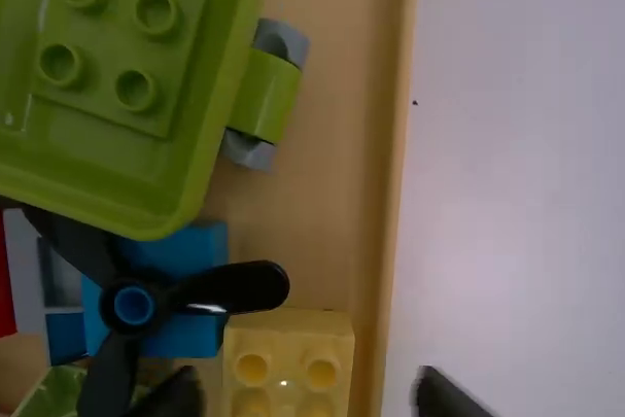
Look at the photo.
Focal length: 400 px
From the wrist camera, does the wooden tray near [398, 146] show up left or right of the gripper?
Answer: right
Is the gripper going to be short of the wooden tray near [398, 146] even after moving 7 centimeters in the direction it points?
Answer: no
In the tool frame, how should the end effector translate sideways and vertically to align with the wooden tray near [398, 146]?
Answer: 0.025 meters right, then 0.049 meters up
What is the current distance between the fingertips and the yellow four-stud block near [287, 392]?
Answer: about 0.006 meters
